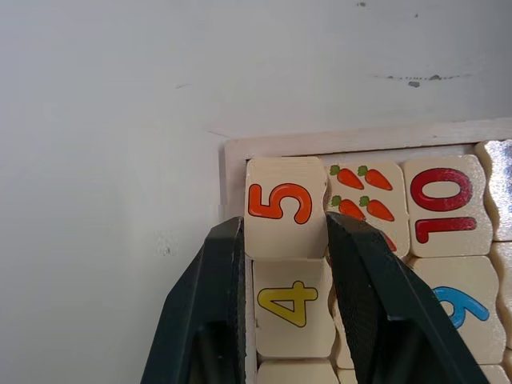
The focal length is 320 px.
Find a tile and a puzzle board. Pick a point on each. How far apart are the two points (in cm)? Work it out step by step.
Tile: at (450, 223), depth ≈ 11.0 cm
Puzzle board: at (420, 183), depth ≈ 11.2 cm
Difference in the image plane ≈ 1.7 cm
Depth difference = 11.2 - 11.0 = 0.2 cm
Distance = √(difference in the image plane² + depth difference²) = √(1.7² + 0.2²) = 1.7 cm
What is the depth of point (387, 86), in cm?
12.2
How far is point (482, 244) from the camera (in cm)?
10.8
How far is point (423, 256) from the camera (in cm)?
10.9
